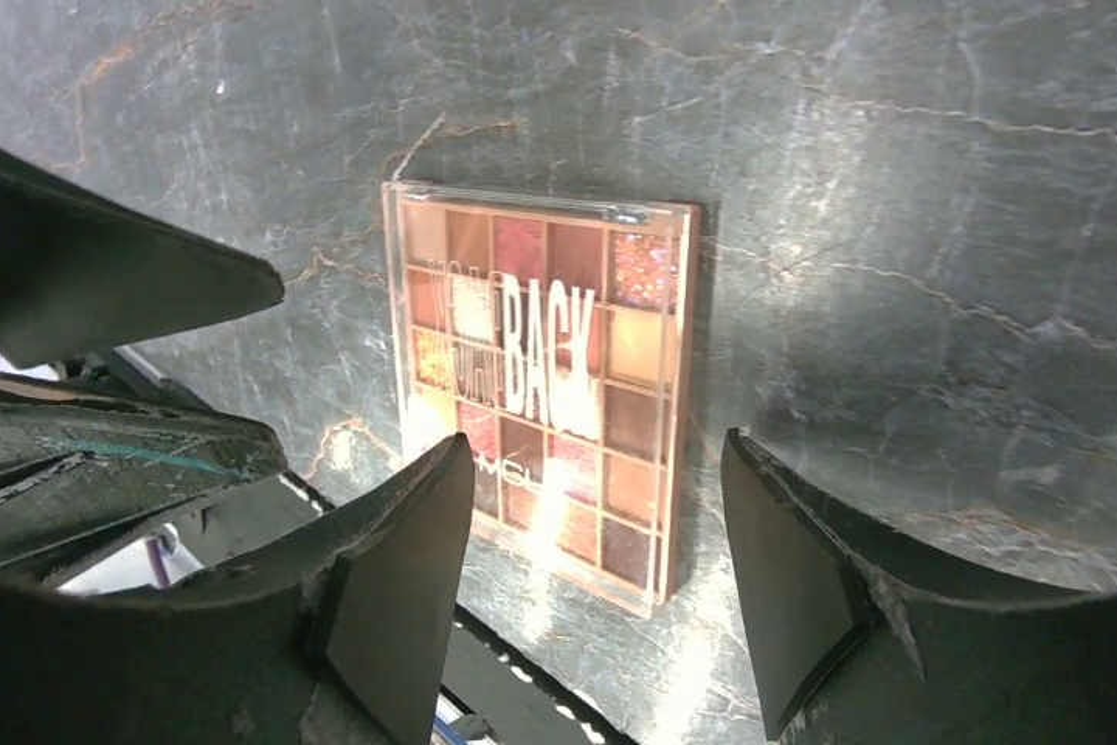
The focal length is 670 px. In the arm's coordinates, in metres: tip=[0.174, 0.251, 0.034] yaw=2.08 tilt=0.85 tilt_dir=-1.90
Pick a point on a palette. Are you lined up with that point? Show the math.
Palette: pixel (540, 283)
Going straight down, the gripper lands at: (654, 420)
Error right in the picture ~ -0.037 m
Error up in the picture ~ 0.031 m
Picture right, in the arm's axes = (cos(yaw), sin(yaw)) = (cos(2.08), sin(2.08)) = (-0.487, 0.873)
Picture up, in the arm's axes = (-sin(yaw), cos(yaw)) = (-0.873, -0.487)
Move = error right * picture right + error up * picture up = -0.037 * (-0.487, 0.873) + 0.031 * (-0.873, -0.487) = (-0.009, -0.047) m
Target = tip + move = (0.174, 0.251) + (-0.009, -0.047) = (0.165, 0.204) m
Distance to move = sqrt((-0.009)**2 + (-0.047)**2) = 0.048 m
Lined up (within 0.02 m)? 0.048 >= 0.02, so no
